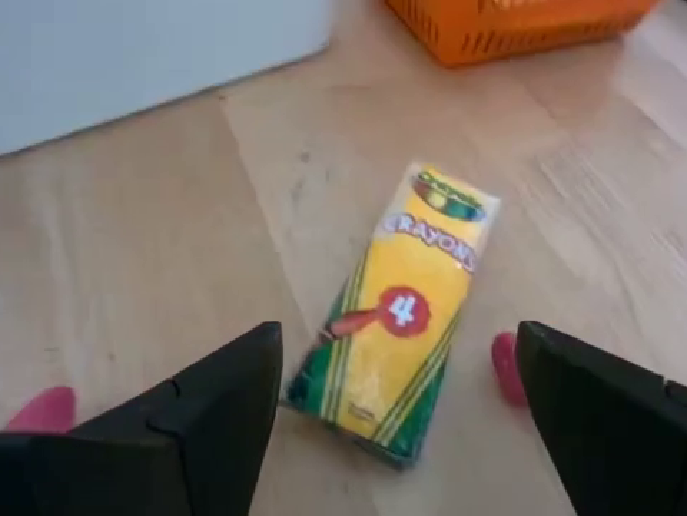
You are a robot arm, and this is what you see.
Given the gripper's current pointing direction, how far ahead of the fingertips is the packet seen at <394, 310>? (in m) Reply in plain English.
Projected onto the approach axis, the distance from the fingertips to the packet seen at <394, 310> comes to 0.019 meters.

